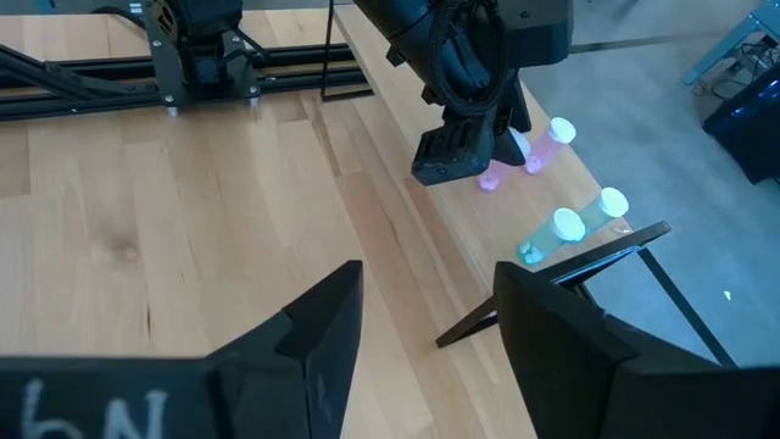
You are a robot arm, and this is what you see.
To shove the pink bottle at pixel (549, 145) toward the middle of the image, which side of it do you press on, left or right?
right
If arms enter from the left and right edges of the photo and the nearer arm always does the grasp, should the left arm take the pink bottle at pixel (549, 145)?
no
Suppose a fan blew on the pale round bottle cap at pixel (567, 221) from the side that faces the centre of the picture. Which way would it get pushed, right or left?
right
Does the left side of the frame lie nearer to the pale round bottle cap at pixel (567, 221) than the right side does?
no
